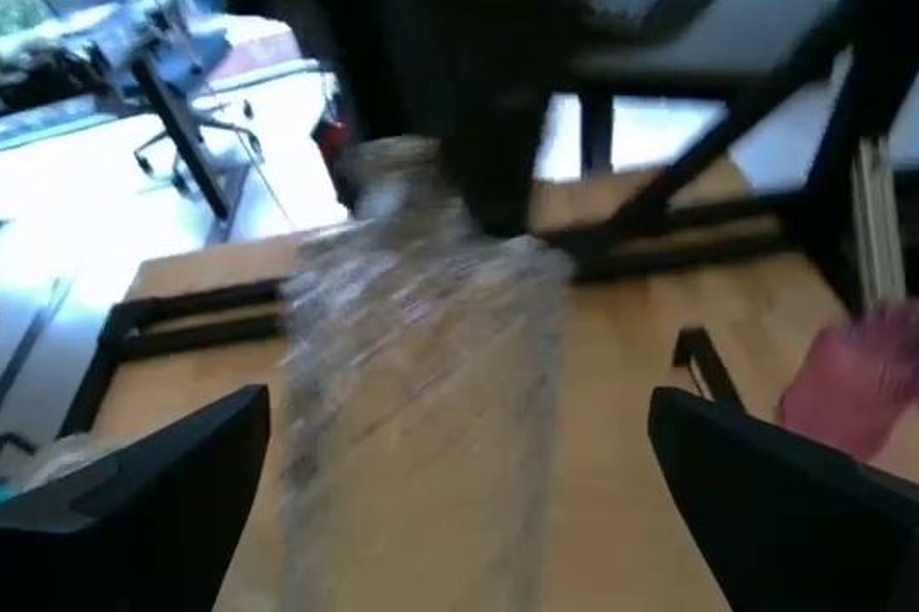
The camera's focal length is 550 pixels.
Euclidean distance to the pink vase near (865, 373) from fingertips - 37cm
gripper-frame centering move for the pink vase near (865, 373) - right by 28cm, down by 10cm
